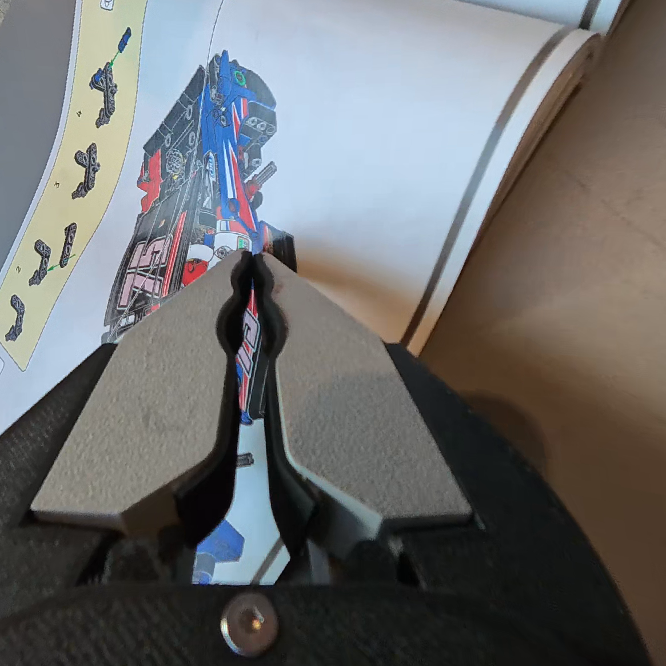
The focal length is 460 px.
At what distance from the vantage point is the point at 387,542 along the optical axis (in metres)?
0.07

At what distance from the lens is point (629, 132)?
11.9 cm

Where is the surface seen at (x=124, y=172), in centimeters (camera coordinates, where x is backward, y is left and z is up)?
(-17.3, 8.7, 6.6)

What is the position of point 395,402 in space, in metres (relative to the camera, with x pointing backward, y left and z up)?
(-0.087, -0.010, -0.012)

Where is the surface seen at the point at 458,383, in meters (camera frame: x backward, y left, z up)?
(-0.131, -0.031, -0.013)

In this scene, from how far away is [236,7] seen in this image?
0.14 meters

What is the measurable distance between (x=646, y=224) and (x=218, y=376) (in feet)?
0.34

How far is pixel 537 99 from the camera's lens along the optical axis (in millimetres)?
101

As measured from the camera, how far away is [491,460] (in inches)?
3.12

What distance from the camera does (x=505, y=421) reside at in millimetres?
127

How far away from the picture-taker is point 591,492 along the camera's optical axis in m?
0.12

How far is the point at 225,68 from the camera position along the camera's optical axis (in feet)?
0.47

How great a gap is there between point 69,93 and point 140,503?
0.666ft

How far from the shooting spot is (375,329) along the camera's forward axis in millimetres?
133
